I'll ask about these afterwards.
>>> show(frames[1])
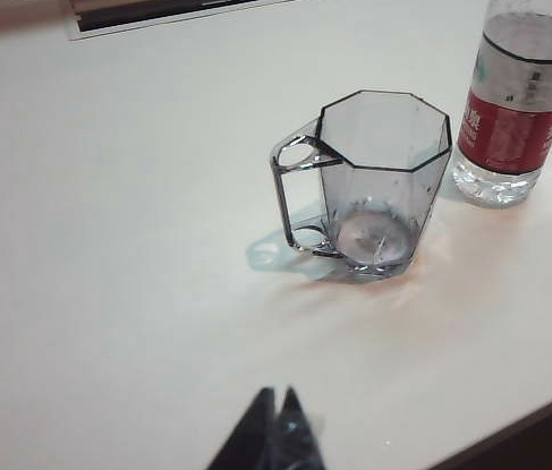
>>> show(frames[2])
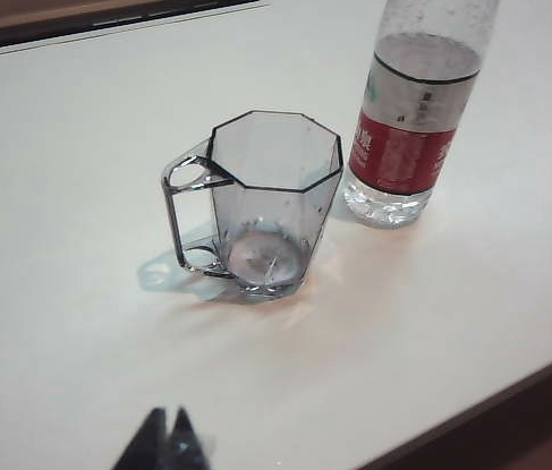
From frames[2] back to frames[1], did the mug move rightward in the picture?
yes
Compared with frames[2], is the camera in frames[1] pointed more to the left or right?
left
